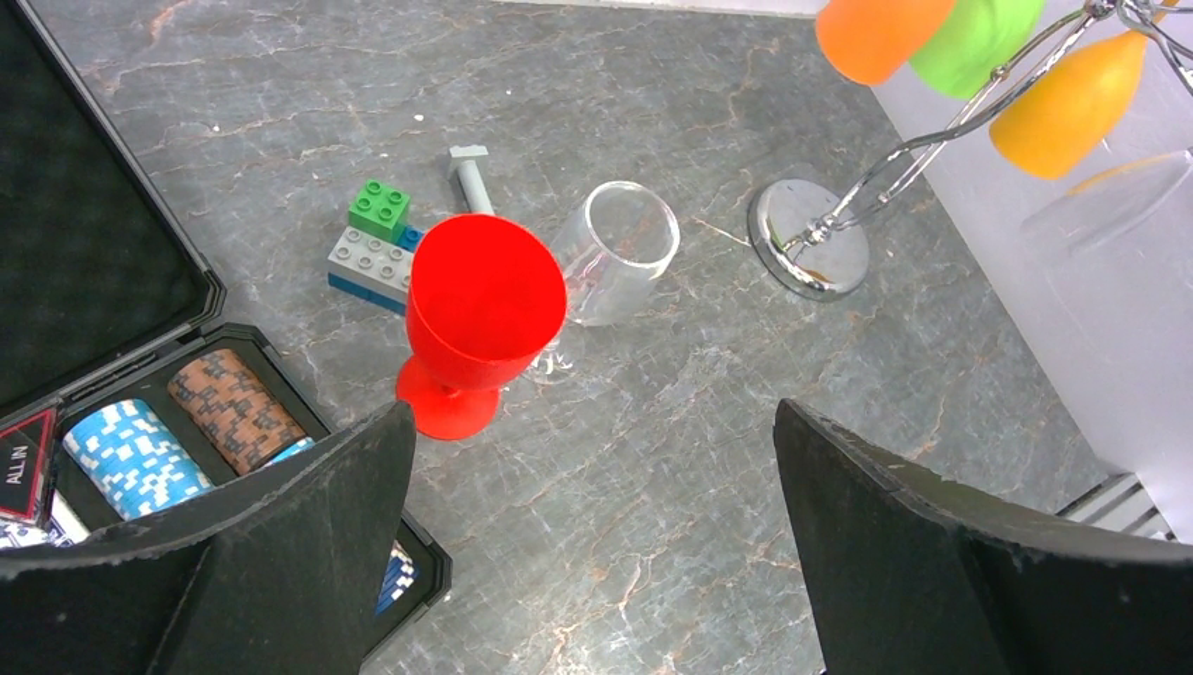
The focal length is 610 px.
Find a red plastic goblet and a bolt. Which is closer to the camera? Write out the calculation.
Red plastic goblet: pixel (486, 303), depth ~ 37.1 cm
Bolt: pixel (466, 155), depth ~ 50.3 cm
Depths: 37.1 < 50.3
Closer to the camera: red plastic goblet
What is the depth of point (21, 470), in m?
0.291
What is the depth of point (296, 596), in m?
0.090
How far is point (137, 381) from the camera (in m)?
0.333
